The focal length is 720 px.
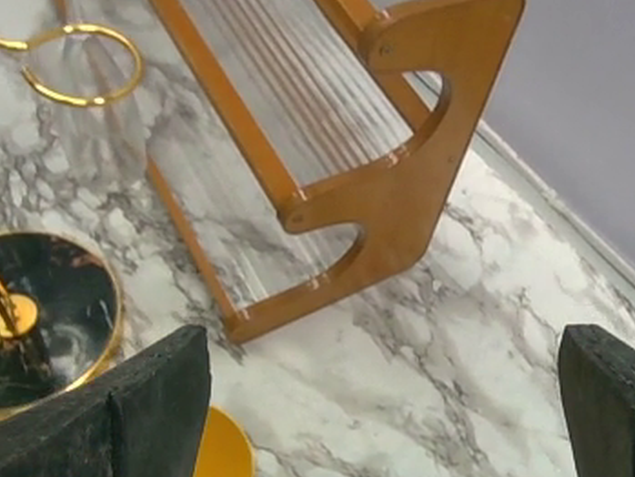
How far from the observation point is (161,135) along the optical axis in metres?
0.707

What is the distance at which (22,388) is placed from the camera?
0.543 meters

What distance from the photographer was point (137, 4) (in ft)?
2.637

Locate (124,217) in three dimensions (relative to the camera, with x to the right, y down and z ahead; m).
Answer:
(-0.165, -0.018, 0.653)

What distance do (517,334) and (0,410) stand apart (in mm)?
409

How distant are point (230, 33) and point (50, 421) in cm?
73.9

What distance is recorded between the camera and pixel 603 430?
11.3 centimetres

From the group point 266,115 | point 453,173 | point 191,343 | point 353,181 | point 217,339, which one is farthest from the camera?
point 266,115

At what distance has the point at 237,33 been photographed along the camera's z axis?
31.30 inches

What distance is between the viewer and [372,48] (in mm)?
379

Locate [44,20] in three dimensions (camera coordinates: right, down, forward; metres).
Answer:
(-0.275, -0.221, 0.775)

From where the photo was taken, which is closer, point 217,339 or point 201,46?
point 201,46

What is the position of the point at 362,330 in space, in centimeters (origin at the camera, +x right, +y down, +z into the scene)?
(4.0, 7.8, 61.1)

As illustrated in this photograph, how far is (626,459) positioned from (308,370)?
496 mm

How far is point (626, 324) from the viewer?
2.090 feet

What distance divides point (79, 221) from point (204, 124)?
0.499ft

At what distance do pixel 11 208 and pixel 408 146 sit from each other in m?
0.361

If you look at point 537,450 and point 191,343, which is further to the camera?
point 537,450

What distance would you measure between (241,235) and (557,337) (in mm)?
298

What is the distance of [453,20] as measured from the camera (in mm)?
392

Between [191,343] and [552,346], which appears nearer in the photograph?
[191,343]

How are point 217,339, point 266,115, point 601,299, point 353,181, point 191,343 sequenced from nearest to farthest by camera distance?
point 191,343
point 353,181
point 217,339
point 601,299
point 266,115

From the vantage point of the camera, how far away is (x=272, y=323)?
590 millimetres
